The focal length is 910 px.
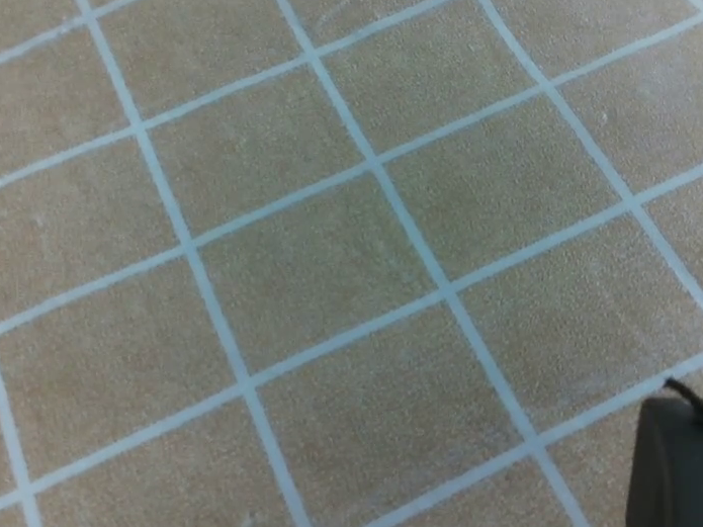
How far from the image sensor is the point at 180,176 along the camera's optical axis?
0.233 m

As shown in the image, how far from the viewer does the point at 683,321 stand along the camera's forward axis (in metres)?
0.198

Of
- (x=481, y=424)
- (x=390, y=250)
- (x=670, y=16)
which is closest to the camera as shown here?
(x=481, y=424)

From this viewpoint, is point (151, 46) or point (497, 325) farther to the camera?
point (151, 46)

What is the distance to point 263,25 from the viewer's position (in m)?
0.256

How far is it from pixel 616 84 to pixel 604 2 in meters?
0.030

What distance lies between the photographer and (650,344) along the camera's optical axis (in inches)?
7.73

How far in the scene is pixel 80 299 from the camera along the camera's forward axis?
8.57 inches

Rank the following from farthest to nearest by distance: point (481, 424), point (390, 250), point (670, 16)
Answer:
point (670, 16) → point (390, 250) → point (481, 424)

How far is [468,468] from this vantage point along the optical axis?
18.8 cm

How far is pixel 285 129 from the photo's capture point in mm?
236

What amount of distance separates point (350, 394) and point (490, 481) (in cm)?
3.5

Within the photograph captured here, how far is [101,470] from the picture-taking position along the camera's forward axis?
19.7cm

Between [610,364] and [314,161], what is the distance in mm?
88

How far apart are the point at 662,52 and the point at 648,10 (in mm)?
15

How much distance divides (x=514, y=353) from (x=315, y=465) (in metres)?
0.049

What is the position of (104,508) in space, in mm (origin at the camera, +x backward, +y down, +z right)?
(-193, 50, -50)

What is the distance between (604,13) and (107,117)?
137mm

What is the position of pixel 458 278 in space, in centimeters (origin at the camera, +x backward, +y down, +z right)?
(-21.0, 0.4, 2.5)

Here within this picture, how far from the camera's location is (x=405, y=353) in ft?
0.662

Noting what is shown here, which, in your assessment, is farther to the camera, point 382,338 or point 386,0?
point 386,0

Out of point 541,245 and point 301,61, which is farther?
point 301,61

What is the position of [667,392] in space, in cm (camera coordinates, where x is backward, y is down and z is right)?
(-19.1, 2.7, 6.7)
